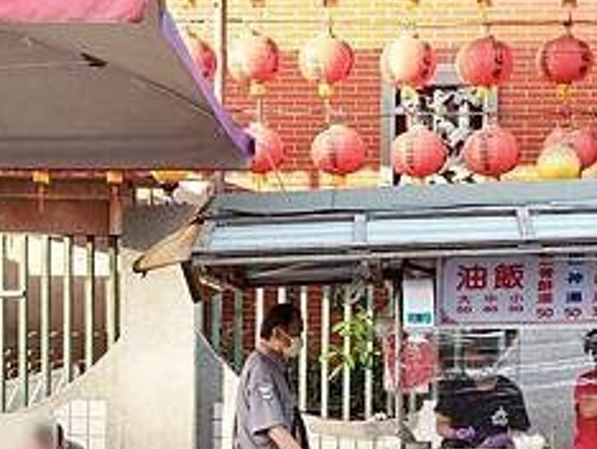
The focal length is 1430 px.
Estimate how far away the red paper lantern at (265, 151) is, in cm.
976.6
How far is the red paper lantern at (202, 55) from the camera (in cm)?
971.1
